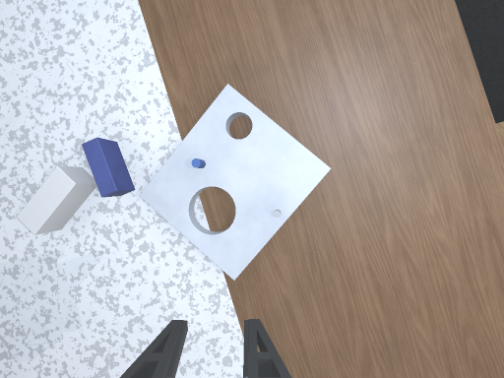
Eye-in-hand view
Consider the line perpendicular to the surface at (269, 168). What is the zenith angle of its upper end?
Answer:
0 degrees
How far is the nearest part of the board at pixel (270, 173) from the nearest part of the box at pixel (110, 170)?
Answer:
0.015 metres
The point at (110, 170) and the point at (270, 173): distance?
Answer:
0.168 metres
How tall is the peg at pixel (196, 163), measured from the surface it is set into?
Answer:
0.018 metres
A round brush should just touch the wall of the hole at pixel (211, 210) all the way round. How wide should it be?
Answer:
0.052 metres
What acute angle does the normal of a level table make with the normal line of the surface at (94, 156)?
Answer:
0 degrees
